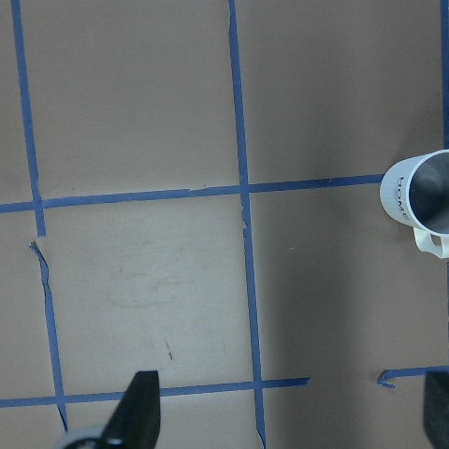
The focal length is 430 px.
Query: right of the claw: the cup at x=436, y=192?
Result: Yep.
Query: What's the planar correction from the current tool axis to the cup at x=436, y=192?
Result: Right by 19.4 cm; up by 5.8 cm.
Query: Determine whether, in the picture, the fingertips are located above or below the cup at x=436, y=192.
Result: Below.
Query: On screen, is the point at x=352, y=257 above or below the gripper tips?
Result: Above.
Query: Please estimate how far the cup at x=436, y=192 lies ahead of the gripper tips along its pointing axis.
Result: 35.2 cm.
